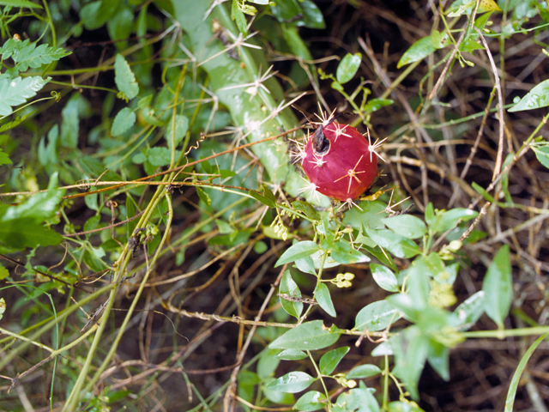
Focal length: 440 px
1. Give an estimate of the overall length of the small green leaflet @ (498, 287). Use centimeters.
around 3.7 cm
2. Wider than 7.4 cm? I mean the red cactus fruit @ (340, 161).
no
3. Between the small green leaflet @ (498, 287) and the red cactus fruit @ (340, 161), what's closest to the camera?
The small green leaflet is closer to the camera.
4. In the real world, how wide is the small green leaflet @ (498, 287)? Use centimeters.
1.4 cm wide.
